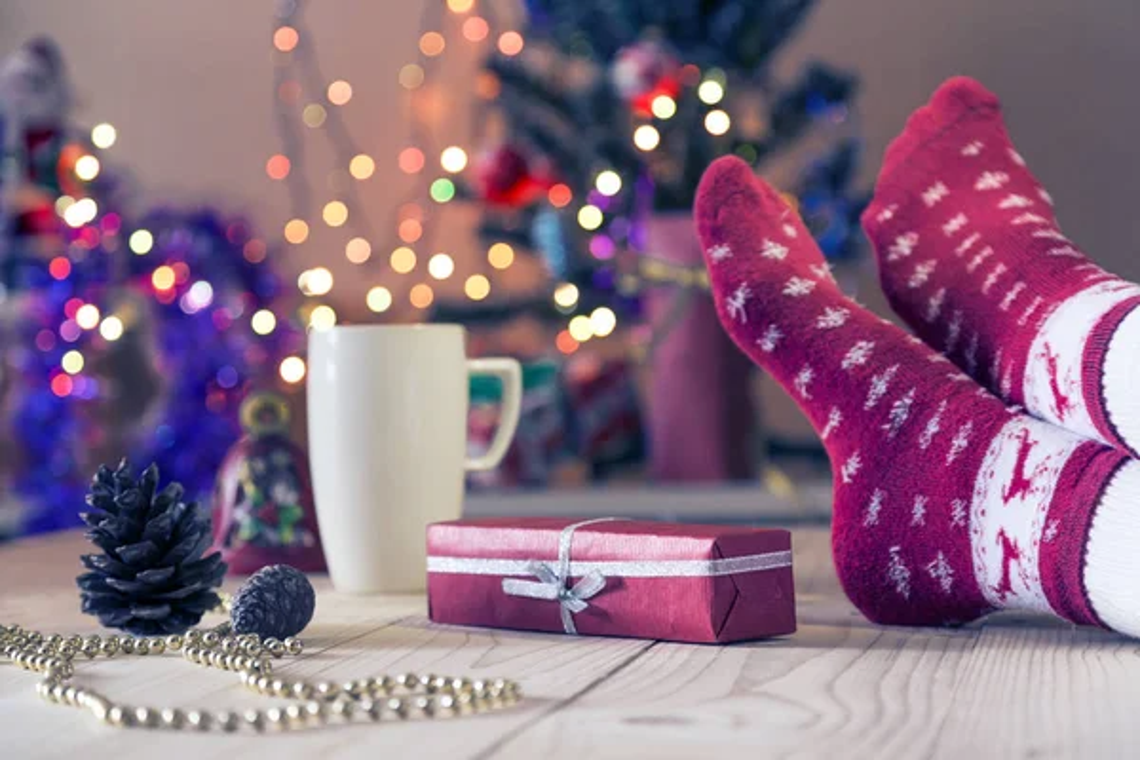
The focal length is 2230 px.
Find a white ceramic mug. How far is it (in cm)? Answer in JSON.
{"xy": [394, 443], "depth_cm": 104.5}
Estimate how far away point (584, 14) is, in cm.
181.6
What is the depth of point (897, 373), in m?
1.000
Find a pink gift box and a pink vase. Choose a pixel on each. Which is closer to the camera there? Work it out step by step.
Pink gift box: pixel (610, 578), depth ≈ 92.1 cm
Pink vase: pixel (694, 375), depth ≈ 183.6 cm
Compare the depths: 92.1 < 183.6
Closer to the camera: pink gift box
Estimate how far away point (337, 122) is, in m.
2.272
